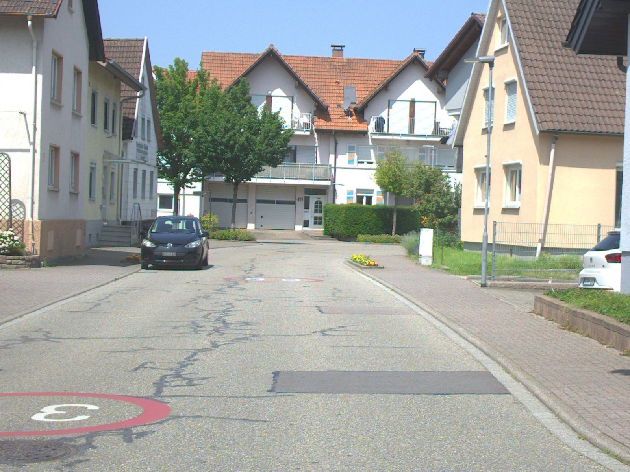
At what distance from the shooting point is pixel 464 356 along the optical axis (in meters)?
14.8

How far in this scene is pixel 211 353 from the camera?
14.8 m

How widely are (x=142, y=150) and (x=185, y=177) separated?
10.5 metres

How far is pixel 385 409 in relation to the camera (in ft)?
35.4

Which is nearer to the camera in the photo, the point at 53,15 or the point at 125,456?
the point at 125,456

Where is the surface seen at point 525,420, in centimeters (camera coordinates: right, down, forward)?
(159, 139, 1019)

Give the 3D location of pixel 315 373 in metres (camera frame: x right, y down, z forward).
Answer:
(0.00, 1.32, 12.99)

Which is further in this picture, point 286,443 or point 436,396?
point 436,396

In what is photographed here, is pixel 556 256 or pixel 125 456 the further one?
pixel 556 256

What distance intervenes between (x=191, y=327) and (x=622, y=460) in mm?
10275

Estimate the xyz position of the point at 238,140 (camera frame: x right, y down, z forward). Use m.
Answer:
(-3.60, -4.48, 63.71)

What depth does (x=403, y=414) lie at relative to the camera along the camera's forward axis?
10549 mm

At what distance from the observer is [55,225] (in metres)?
34.3

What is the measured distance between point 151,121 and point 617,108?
2347cm

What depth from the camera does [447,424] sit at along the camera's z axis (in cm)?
1010

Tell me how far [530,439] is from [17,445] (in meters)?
3.49

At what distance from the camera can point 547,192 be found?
1636 inches

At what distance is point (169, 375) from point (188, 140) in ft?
175

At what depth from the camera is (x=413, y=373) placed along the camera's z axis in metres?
13.1

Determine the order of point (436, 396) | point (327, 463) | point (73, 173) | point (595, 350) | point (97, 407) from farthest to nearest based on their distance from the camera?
point (73, 173) → point (595, 350) → point (436, 396) → point (97, 407) → point (327, 463)

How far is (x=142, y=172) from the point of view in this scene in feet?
185

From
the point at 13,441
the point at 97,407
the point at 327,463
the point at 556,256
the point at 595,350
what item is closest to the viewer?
the point at 327,463

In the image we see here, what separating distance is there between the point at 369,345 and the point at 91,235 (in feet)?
84.3
